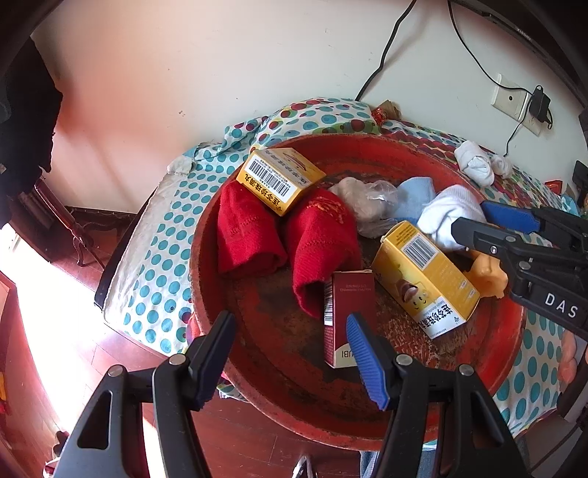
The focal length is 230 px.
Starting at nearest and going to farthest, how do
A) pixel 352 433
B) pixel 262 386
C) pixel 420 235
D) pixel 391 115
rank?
pixel 352 433
pixel 262 386
pixel 420 235
pixel 391 115

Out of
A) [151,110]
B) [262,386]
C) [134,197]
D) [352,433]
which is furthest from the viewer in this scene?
[134,197]

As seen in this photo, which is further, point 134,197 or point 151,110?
point 134,197

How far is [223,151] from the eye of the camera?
483mm

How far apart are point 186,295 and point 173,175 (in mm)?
355

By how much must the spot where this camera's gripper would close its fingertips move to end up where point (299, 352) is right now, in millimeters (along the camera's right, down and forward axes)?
(7, 37, 23)

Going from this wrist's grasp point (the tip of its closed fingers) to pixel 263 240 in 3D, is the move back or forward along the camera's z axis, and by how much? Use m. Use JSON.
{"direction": "forward", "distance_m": 0.022}

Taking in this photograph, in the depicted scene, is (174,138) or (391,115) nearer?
(391,115)

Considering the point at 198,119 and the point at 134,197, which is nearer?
the point at 198,119

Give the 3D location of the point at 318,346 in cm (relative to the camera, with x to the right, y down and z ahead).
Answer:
(2.1, 6.8, 15.5)

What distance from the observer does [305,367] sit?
0.483ft

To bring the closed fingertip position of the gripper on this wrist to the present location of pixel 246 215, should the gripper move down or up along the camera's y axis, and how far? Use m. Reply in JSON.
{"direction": "up", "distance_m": 0.063}

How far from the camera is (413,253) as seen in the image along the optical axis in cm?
13.7

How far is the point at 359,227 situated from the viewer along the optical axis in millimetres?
198

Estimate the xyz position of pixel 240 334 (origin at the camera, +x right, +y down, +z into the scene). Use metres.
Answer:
(-0.038, 0.061, 0.162)

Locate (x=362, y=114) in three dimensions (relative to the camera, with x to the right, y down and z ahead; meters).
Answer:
(0.123, -0.237, 0.317)

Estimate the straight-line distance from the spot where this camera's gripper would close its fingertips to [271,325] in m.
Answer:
0.043

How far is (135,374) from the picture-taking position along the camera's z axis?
0.207 ft

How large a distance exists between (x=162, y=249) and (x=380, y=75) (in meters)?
0.541

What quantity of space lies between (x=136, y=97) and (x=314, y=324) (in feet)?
2.353

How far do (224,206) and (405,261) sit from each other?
13.9cm

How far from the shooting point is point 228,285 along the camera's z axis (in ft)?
0.593

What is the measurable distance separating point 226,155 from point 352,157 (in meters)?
0.338

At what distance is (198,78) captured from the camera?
0.372 m

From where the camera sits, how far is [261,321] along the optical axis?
0.168 metres

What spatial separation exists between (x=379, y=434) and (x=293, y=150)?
250mm

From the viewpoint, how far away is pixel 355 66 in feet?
0.982
